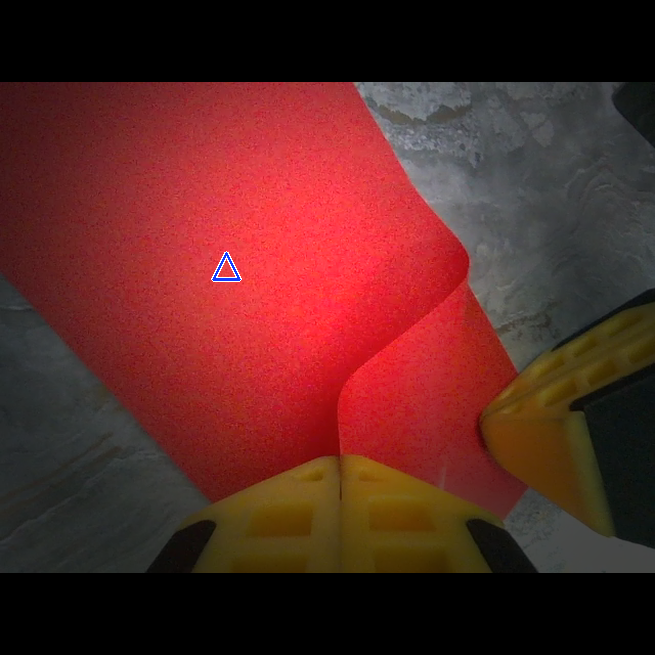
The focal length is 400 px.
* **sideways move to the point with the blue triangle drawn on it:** Left by 2.7 cm.
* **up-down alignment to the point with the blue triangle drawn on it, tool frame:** Up by 4.3 cm.
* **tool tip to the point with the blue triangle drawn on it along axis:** 2.6 cm.
